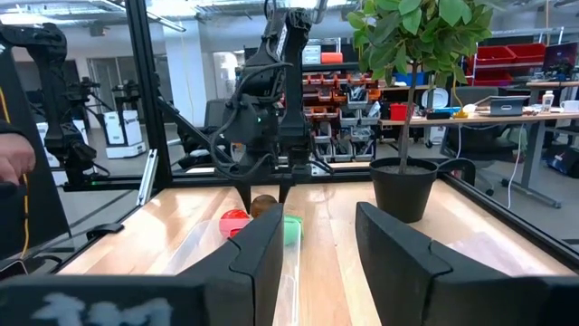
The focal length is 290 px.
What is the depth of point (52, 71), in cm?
67.3
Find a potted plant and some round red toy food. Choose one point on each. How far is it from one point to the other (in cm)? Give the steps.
Potted plant: pixel (414, 33), depth ≈ 35.8 cm
Round red toy food: pixel (233, 220), depth ≈ 48.1 cm
Offset across the image ≈ 35.4 cm
Depth offset = 48.1 - 35.8 = 12.3 cm
Distance = √(offset across the image² + depth offset²) = √(35.4² + 12.3²) = 37.5 cm
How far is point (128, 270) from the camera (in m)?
0.427
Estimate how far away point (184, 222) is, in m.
0.572
